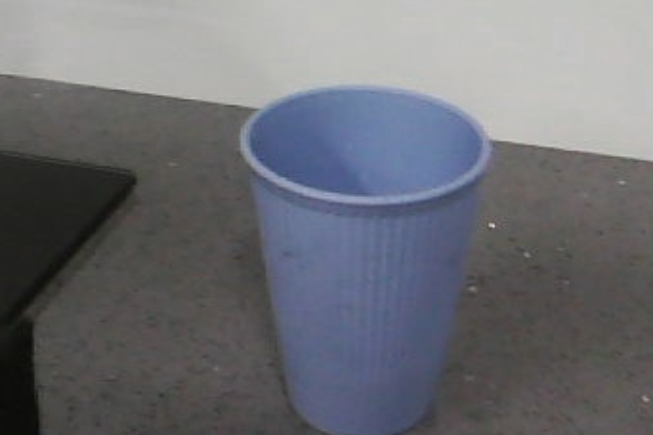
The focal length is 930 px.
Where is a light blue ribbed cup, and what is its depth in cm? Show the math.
Location: (367, 174)
Edge pixels: (354, 87), (418, 421)
Span in pixels = √((418 − 354)² + (421 − 87)²) = 340 px
Actual span ≈ 12.4 cm
Depth = focal length × actual span / span in pixels = 930 × 12.4 / 340 = 33.9 cm
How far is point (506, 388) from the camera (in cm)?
36.1
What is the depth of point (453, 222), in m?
0.290
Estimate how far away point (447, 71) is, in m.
0.543
